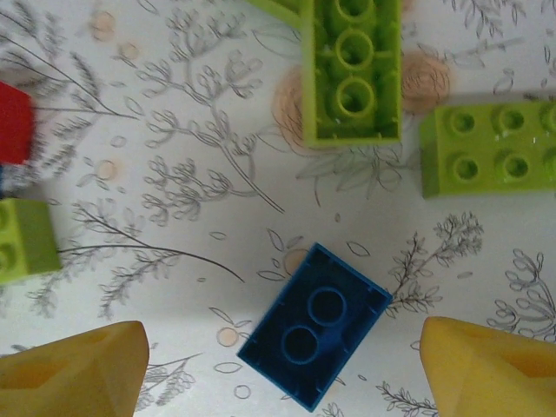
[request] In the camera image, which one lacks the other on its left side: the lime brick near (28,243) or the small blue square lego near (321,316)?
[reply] the lime brick
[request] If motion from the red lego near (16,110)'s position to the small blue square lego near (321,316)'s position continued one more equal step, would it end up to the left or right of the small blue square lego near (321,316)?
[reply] right
